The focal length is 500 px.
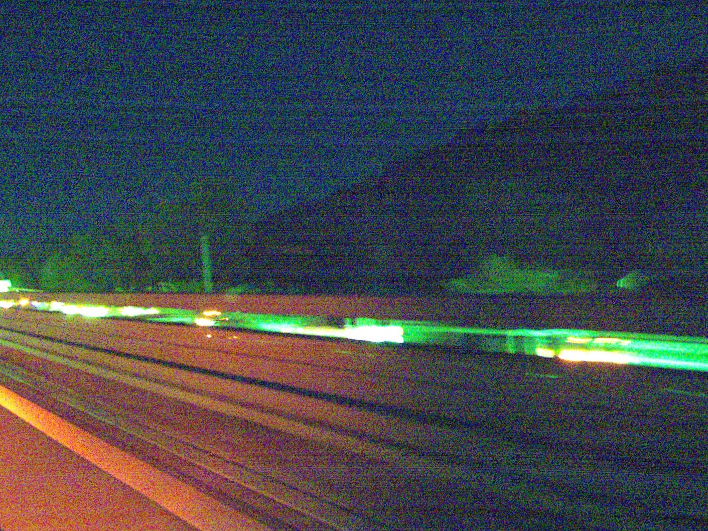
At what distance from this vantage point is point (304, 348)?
74.5 feet

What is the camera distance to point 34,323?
8.14 metres

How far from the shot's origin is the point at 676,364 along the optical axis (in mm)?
2028

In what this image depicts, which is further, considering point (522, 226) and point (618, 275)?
point (618, 275)

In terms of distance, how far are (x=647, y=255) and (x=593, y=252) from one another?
3687cm

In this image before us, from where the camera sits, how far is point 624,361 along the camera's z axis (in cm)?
214

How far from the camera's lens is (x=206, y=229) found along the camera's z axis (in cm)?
7744

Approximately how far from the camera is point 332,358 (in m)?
21.0

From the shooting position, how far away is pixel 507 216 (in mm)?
44732

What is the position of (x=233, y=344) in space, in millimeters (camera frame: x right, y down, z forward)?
(-4929, 3191, 20626)

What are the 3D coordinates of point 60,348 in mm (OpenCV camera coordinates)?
(-6642, 1846, 11532)

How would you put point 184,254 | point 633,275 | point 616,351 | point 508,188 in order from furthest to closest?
point 184,254 > point 633,275 > point 508,188 > point 616,351

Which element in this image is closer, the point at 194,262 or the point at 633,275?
the point at 633,275

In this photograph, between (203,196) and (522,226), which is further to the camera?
(203,196)

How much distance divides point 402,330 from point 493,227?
39052 mm

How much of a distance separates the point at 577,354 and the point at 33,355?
11.6 meters

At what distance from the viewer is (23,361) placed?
10.4 metres

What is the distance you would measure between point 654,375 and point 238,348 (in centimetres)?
1953

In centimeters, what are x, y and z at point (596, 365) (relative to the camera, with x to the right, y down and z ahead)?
(106, 43, 213)

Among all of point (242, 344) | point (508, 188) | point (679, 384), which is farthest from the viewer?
point (508, 188)

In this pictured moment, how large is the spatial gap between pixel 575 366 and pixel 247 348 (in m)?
19.4

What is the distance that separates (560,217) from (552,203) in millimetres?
4718

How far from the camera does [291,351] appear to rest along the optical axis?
911 inches
